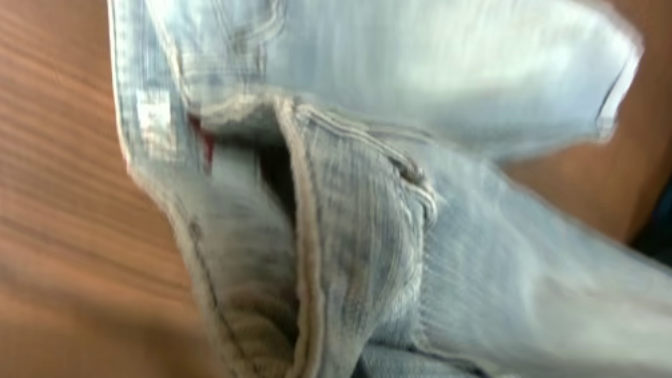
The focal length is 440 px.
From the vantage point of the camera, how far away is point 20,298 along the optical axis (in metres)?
0.222

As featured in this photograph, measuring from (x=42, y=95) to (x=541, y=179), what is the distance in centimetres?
44.8

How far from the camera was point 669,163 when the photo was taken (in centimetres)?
63.4

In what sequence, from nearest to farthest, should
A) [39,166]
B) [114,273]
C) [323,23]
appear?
[39,166]
[114,273]
[323,23]

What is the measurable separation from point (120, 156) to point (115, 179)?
1.3 cm

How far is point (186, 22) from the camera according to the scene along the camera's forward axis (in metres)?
0.242

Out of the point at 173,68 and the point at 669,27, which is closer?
the point at 173,68

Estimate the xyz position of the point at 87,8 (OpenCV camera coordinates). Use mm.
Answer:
(-130, -94, 218)

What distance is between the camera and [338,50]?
302 mm

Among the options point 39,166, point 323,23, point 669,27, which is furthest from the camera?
point 669,27

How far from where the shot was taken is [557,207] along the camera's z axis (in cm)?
49.6

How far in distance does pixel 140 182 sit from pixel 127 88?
0.174 ft

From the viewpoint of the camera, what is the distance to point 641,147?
0.581 m

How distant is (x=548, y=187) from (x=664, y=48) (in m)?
0.268

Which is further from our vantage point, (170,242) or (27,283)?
(170,242)

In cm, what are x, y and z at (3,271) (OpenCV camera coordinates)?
(-17.5, 4.4, 21.6)

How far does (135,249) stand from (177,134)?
74 millimetres

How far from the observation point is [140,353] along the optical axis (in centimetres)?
26.4

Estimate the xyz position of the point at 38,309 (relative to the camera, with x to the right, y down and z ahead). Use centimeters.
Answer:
(-16.5, 6.6, 22.7)

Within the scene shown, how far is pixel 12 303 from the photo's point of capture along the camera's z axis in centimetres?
22.1

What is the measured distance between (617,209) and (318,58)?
18.91 inches

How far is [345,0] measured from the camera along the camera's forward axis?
0.298 metres

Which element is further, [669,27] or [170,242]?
[669,27]
